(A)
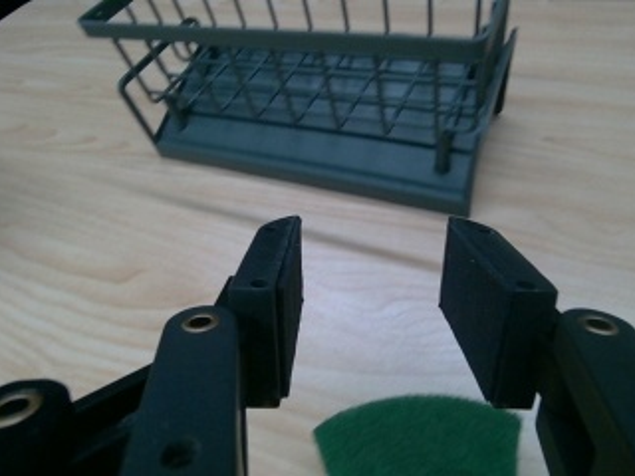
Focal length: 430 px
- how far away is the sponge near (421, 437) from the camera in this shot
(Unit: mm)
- 150 millimetres or so.
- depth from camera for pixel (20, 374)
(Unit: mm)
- Close to 240 millimetres.
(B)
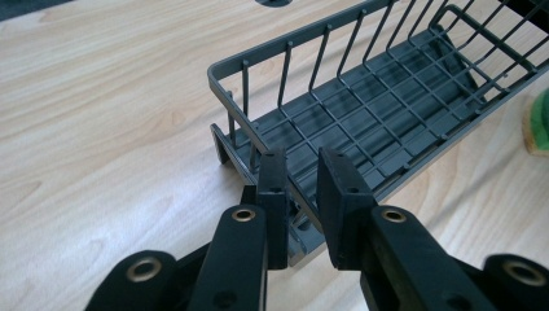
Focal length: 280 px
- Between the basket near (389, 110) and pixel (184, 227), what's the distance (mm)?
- I get 189 millimetres.
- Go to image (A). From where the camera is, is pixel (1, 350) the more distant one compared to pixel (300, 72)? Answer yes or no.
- no
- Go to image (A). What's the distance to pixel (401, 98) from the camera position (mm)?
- Its depth is about 273 millimetres.
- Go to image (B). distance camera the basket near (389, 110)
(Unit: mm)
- That's 241 millimetres.
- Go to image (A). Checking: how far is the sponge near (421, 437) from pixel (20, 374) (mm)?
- Around 216 millimetres, point to point.
